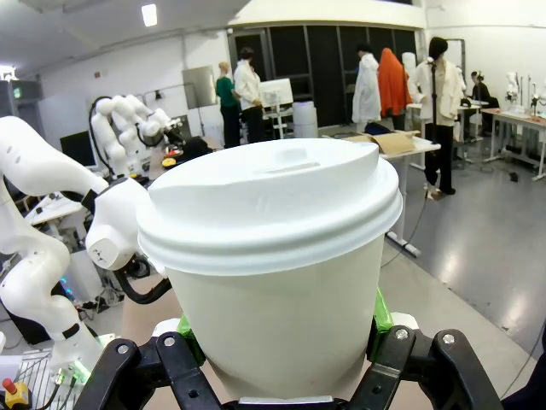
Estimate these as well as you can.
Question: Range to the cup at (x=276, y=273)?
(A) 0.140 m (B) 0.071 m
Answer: (B) 0.071 m

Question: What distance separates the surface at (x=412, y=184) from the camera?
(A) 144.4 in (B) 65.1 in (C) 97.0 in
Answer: (A) 144.4 in

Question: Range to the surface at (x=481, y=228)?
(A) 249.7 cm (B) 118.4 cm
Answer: (A) 249.7 cm

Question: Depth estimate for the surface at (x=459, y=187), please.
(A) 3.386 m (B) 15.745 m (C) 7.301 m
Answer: (A) 3.386 m

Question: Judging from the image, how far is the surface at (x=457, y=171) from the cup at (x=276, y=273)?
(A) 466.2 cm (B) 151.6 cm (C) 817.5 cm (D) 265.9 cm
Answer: (A) 466.2 cm

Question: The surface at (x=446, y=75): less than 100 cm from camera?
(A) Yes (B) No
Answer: (B) No

